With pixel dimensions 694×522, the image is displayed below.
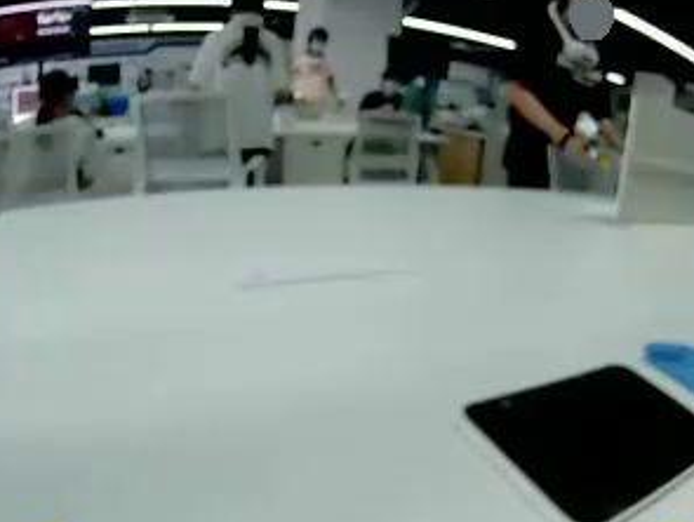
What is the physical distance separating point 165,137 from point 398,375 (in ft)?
5.96

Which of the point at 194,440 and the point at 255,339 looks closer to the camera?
the point at 194,440

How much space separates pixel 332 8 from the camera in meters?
5.30

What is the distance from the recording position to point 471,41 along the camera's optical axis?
5685mm

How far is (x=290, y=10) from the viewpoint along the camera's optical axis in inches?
228.28

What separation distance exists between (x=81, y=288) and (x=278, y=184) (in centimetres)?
261.9

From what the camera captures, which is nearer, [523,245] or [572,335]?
[572,335]

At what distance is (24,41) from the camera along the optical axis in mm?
2194

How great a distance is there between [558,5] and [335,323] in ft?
5.63

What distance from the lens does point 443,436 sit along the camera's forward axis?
37.3cm

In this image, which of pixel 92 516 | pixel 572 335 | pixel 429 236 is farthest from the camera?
pixel 429 236

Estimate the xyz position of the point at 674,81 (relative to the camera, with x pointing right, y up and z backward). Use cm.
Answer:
(409.1, 239.3, -504.5)

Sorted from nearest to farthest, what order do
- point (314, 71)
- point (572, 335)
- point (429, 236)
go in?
1. point (572, 335)
2. point (429, 236)
3. point (314, 71)

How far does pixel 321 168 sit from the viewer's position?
319.2 cm

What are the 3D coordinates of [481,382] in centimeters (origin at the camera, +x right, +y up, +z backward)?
(12.8, -11.3, -45.2)

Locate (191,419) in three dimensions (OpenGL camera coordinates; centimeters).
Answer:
(-12.4, -12.4, -36.9)

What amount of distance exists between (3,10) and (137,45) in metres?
3.41

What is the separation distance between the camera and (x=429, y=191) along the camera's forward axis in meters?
1.36

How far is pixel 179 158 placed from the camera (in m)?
2.00

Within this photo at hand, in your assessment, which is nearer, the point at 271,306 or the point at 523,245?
the point at 271,306

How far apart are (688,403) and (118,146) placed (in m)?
2.72

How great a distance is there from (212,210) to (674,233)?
125.9cm

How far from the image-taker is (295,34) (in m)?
5.71
